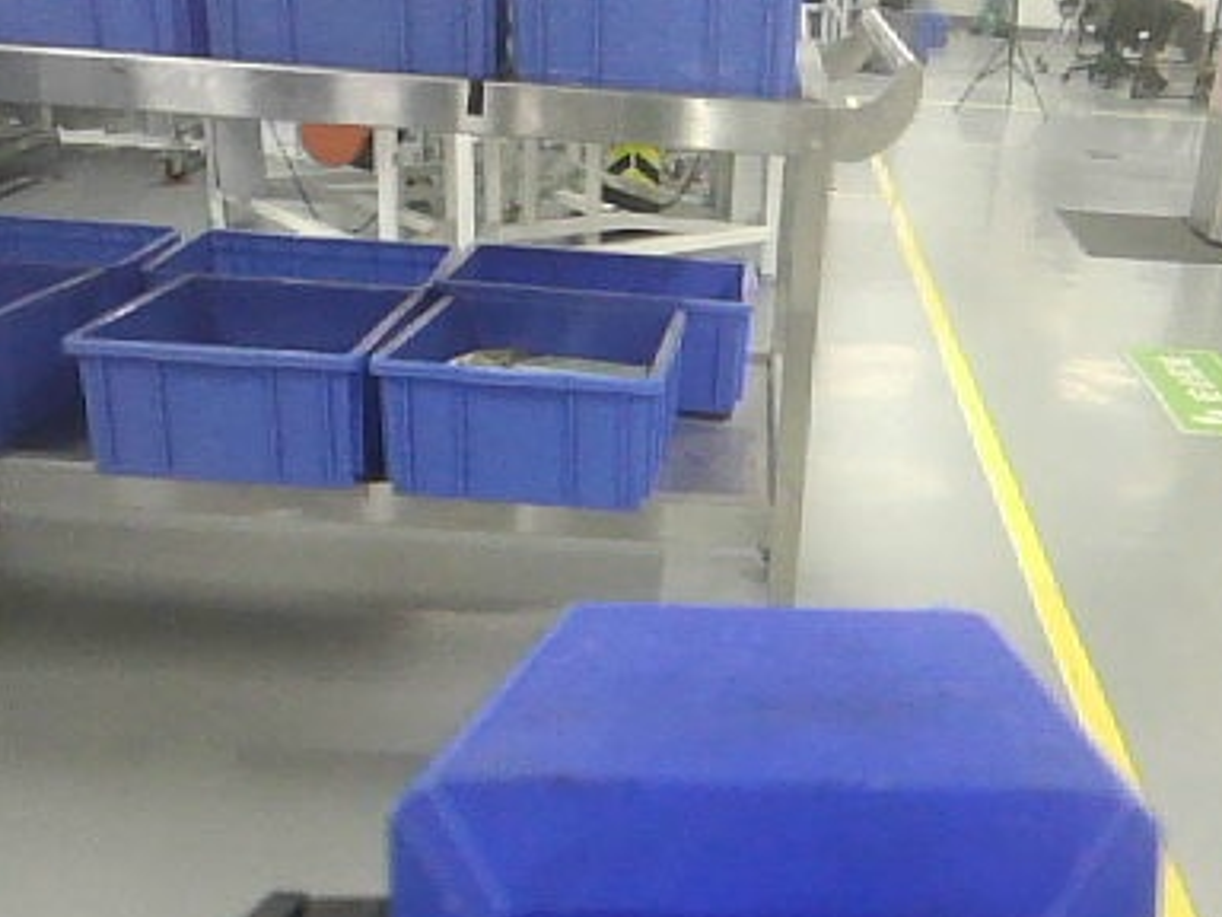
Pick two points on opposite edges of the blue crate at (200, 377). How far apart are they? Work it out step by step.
True size ≈ 34.2 cm
Edges: (85, 369), (371, 389)
Size in the image = √((371 − 85)² + (389 − 369)²) = 287 px
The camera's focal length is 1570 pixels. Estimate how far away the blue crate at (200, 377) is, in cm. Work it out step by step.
Distance = focal length × true size ÷ size in the image = 1570 × 34.2 ÷ 287 = 187.1 cm
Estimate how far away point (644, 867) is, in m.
0.08
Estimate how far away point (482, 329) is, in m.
2.36
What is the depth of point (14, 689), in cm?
230.9
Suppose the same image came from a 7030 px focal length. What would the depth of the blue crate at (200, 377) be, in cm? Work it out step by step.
Distance = focal length × true size ÷ size in the image = 7030 × 34.2 ÷ 287 = 837.7 cm
